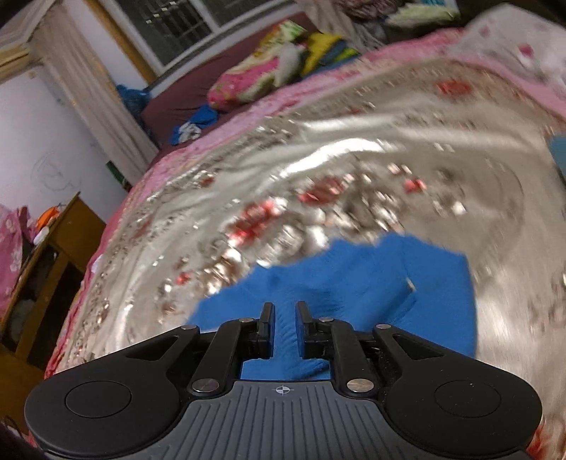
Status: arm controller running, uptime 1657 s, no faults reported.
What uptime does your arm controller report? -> The arm controller reports an uptime of 1657 s.
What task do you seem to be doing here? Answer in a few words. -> Folding a garment
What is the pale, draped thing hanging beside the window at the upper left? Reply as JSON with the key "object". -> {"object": "curtain"}
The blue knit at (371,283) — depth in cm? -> ~25.4cm
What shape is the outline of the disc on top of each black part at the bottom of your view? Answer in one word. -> Round
